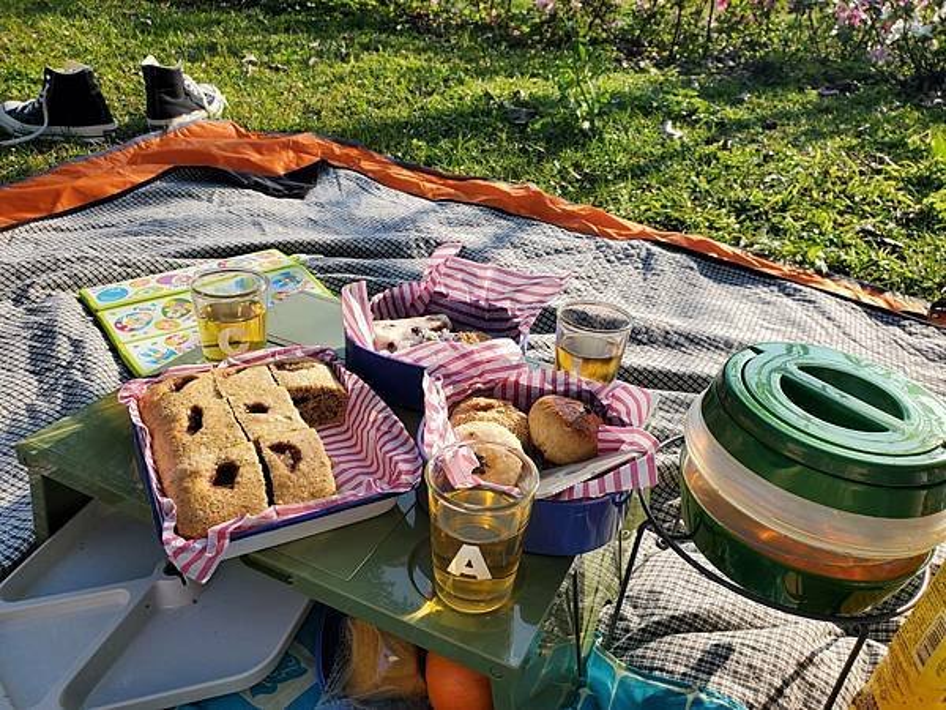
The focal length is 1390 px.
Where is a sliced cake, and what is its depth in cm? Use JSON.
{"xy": [189, 429], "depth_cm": 112.3}
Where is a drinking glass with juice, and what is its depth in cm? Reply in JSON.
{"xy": [476, 530], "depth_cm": 96.8}
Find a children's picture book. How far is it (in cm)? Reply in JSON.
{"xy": [171, 310], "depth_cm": 167.2}
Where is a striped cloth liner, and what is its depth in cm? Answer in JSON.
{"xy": [346, 444], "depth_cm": 116.1}
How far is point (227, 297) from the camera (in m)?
1.242
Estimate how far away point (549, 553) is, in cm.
105.8
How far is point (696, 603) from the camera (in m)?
1.304
